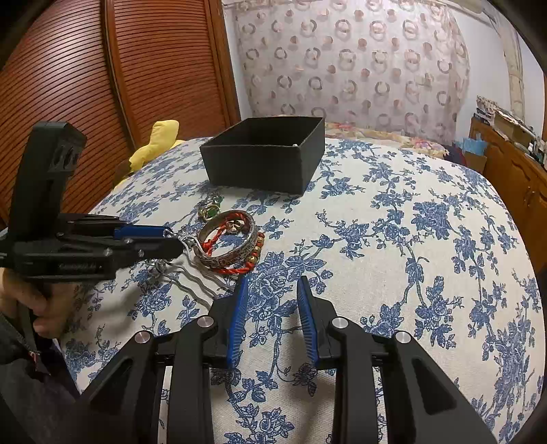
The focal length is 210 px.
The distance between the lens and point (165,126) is 0.604 metres.
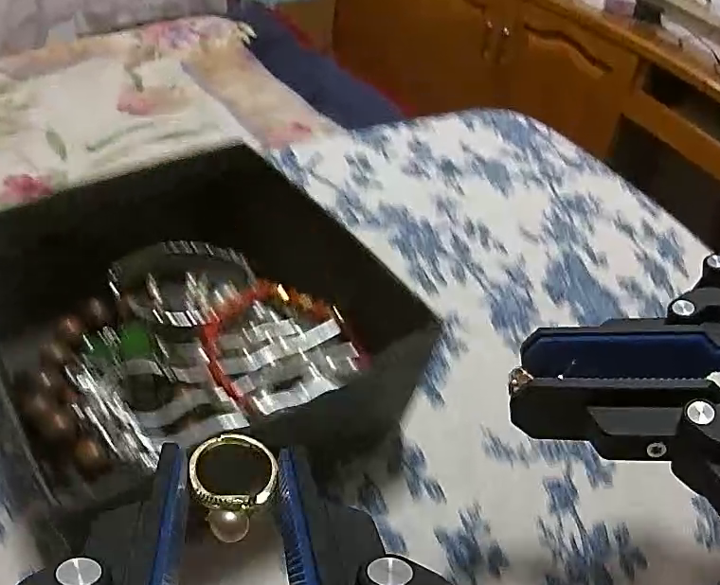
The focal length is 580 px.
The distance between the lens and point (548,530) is 0.199 metres.
